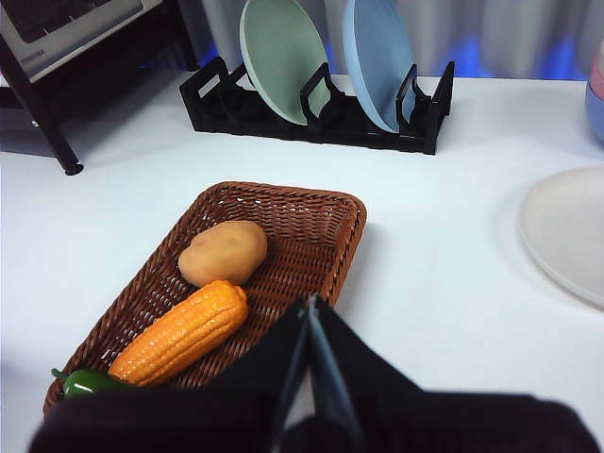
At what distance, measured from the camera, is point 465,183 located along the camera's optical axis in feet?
1.76

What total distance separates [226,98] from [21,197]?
35.1 centimetres

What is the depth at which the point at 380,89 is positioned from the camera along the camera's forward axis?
0.59 m

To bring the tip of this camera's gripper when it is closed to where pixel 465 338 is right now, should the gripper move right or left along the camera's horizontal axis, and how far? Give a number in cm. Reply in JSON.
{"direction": "right", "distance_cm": 14.1}

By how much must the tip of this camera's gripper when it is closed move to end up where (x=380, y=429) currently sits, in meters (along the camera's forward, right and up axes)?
(-0.076, 0.010, -0.002)

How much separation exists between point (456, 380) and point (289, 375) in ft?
1.03

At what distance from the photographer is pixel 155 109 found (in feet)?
2.66

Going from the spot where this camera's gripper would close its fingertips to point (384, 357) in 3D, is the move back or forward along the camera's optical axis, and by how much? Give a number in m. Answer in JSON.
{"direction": "forward", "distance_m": 0.249}

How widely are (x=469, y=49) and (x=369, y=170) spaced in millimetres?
320

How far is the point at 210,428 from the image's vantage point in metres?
0.05

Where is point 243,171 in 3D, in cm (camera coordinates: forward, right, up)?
(62.5, -9.8, 8.0)

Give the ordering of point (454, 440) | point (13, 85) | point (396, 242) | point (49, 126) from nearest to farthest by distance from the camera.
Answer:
point (454, 440) < point (396, 242) < point (13, 85) < point (49, 126)

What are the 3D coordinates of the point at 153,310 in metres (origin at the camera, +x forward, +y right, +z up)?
(0.412, -0.151, -0.082)

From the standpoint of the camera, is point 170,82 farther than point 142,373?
Yes

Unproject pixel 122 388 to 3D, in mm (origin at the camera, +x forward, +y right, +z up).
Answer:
(334, -146, -127)

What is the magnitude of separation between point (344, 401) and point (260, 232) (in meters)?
0.36

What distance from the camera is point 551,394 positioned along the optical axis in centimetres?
33.9

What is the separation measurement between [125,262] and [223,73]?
0.38 metres

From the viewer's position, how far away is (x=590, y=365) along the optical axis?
35.0 cm

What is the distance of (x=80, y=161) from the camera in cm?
70.5

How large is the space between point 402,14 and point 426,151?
26.3cm

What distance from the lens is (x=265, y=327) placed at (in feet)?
1.33

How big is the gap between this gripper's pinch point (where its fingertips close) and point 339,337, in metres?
0.03

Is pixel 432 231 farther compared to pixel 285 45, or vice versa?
pixel 285 45

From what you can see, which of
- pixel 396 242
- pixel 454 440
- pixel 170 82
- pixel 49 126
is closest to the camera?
pixel 454 440

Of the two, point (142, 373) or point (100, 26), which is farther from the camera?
point (100, 26)

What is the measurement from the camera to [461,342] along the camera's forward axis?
0.38m
